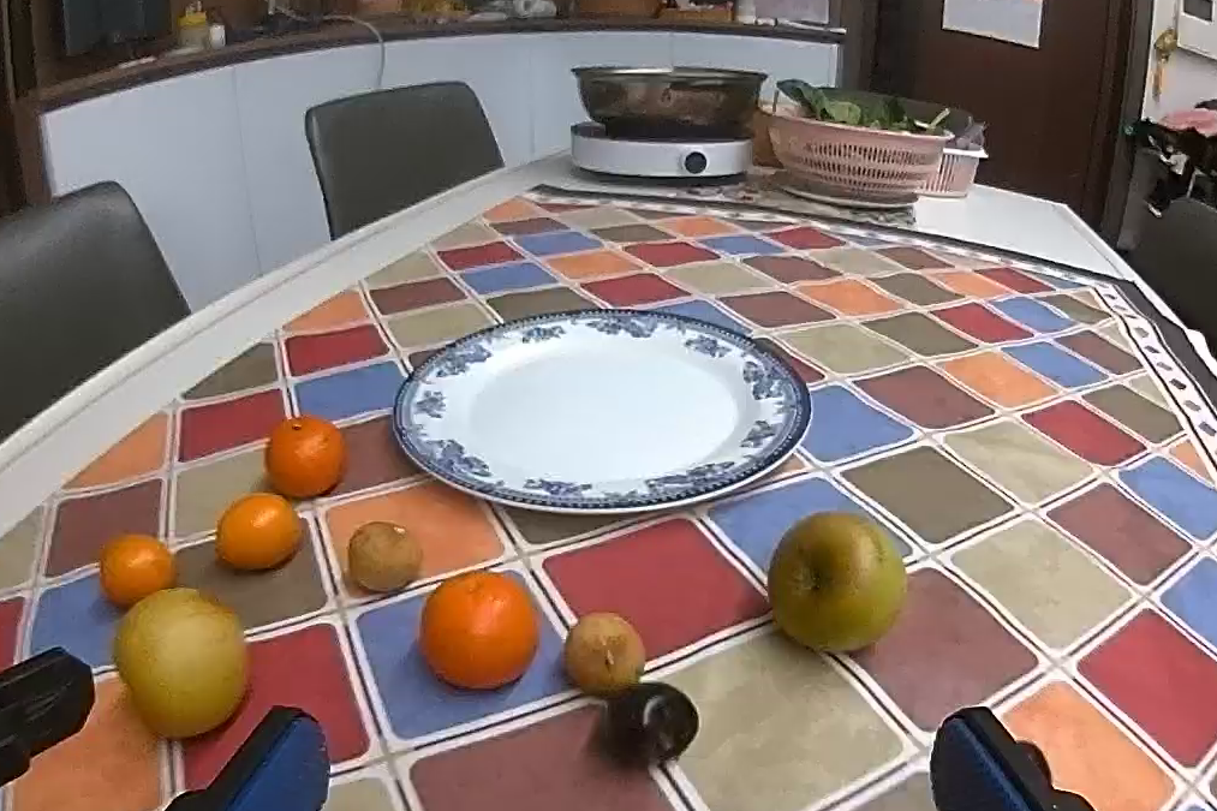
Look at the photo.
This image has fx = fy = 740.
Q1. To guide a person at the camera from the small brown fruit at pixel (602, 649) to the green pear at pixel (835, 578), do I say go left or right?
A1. right

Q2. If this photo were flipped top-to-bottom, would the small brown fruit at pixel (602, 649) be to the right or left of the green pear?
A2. left

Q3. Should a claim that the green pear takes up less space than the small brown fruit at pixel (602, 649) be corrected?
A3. yes

